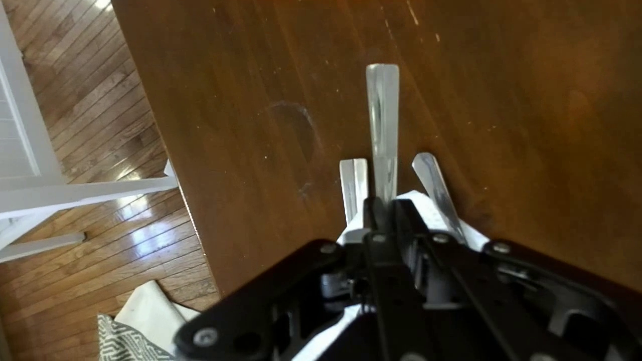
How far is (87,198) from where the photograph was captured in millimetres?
1042

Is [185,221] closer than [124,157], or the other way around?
[185,221]

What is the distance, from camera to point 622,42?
171 mm

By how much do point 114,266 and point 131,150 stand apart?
1.697 ft

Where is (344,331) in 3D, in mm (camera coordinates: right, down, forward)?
(5, 36, 89)

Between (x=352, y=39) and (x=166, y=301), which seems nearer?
(x=352, y=39)

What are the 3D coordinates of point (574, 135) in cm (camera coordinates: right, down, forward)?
(12.5, -2.4, 18.3)

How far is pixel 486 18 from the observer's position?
0.195 metres

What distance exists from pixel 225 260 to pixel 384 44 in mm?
200

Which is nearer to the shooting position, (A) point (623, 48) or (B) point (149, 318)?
(A) point (623, 48)

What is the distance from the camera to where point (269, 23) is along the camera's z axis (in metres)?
0.254

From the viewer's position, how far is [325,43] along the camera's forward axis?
23.7 centimetres

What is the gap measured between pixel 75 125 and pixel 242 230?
167.8cm

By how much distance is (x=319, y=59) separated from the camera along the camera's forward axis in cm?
24.0

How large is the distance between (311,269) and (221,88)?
210 mm

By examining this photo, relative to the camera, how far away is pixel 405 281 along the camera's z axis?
9.7 centimetres

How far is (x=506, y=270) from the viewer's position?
113 millimetres
